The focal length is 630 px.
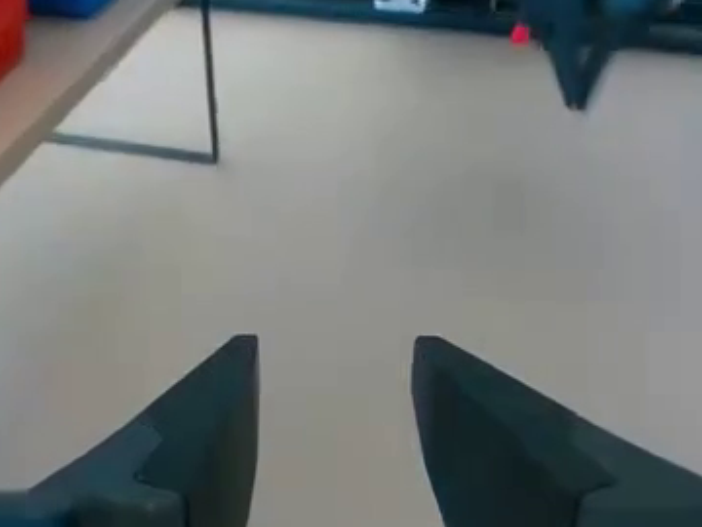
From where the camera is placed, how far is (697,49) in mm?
623

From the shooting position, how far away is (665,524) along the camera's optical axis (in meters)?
0.05

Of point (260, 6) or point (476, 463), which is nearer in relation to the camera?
point (476, 463)

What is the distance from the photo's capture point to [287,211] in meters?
0.44

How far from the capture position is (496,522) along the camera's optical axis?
0.08 m

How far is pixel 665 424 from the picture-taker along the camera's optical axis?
0.34 meters

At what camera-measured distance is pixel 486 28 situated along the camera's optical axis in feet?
2.10

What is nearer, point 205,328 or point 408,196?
point 205,328

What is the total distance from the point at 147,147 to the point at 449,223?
0.24 meters

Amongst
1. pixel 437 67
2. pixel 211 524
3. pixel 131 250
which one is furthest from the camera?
pixel 437 67

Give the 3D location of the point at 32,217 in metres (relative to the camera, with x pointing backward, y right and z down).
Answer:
(-0.420, -0.224, -0.032)

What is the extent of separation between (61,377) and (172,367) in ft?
0.20

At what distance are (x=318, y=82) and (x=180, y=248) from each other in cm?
23.4

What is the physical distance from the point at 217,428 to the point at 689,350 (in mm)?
363

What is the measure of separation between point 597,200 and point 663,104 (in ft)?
0.52

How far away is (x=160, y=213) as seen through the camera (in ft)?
1.41

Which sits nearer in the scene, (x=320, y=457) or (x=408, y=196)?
(x=320, y=457)

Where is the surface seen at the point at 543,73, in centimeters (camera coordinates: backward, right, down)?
(-59.2, 17.2, -17.3)

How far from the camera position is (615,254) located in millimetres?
422

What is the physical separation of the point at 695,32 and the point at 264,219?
1.502 feet

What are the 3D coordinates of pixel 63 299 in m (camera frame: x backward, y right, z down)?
(-0.370, -0.177, 0.022)

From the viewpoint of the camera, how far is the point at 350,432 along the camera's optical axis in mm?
321

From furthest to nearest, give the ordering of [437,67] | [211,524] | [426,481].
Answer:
[437,67]
[426,481]
[211,524]
